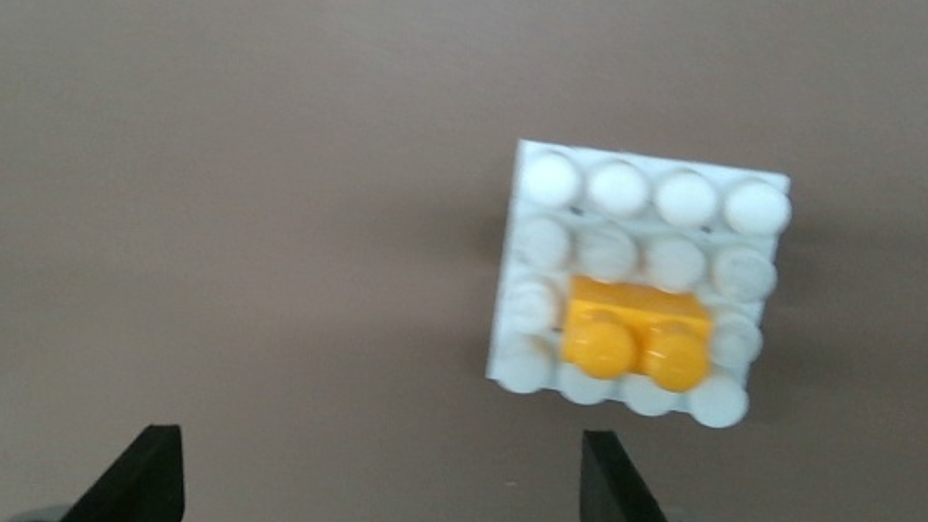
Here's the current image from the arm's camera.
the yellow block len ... 6.1 cm.
